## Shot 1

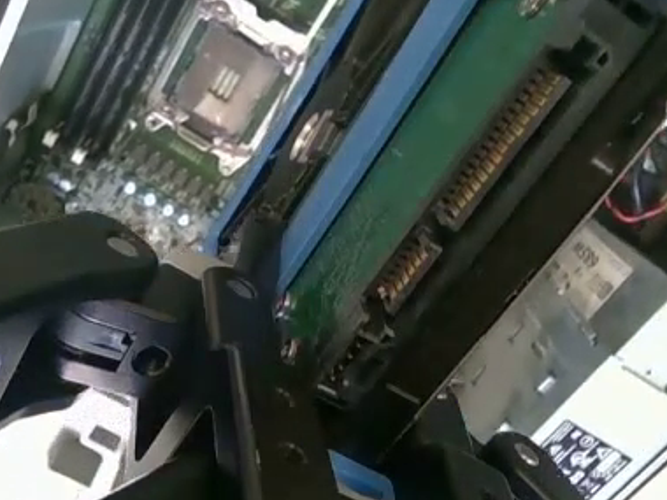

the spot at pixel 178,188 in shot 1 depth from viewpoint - 48 cm
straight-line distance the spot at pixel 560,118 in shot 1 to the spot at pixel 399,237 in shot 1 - 3 cm
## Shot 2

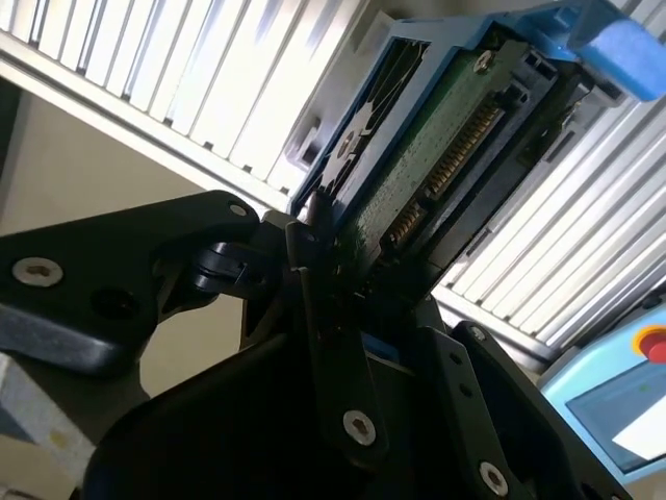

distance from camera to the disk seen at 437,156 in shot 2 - 10 cm
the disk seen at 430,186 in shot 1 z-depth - 11 cm
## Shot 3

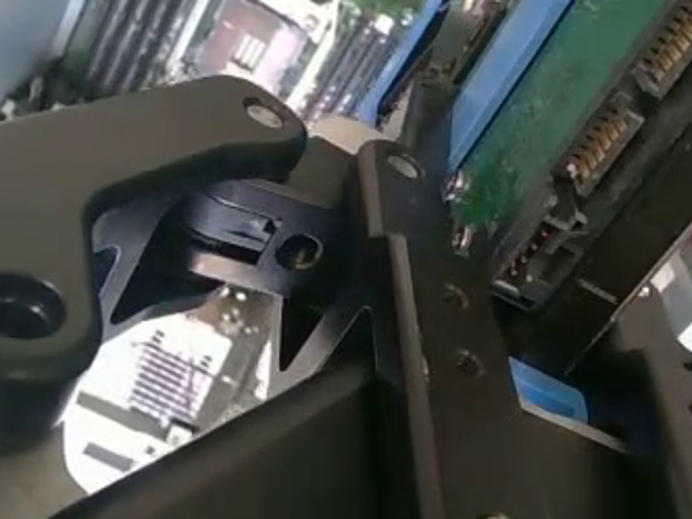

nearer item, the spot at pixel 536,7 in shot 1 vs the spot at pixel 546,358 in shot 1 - the spot at pixel 536,7 in shot 1
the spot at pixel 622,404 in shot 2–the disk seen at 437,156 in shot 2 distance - 49 cm
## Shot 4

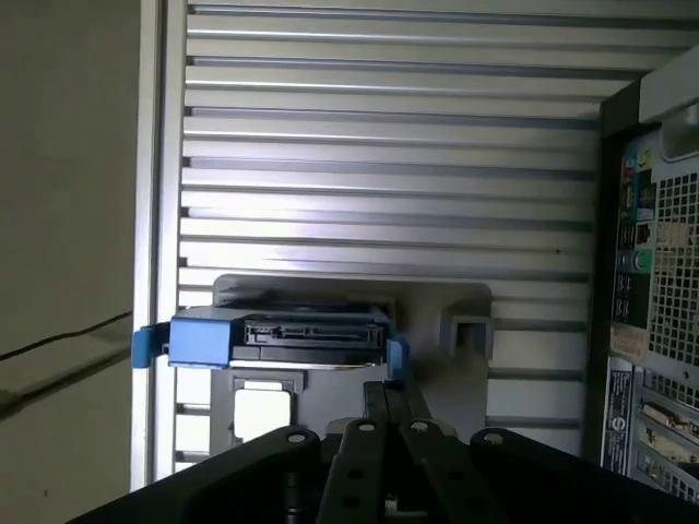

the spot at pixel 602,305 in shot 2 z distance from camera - 43 cm
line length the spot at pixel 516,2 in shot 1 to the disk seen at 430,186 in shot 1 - 3 cm
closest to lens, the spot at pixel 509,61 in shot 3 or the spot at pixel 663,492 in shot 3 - the spot at pixel 663,492 in shot 3
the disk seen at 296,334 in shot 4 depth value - 19 cm
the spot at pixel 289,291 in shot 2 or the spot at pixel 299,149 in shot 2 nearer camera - the spot at pixel 289,291 in shot 2
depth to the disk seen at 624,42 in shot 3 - 10 cm
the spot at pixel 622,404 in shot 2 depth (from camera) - 45 cm
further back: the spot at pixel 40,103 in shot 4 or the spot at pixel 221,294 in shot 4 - the spot at pixel 40,103 in shot 4
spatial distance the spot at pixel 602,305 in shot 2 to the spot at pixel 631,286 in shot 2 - 3 cm
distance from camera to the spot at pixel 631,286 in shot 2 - 42 cm
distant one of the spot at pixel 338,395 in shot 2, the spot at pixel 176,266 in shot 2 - the spot at pixel 176,266 in shot 2
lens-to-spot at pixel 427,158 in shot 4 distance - 34 cm
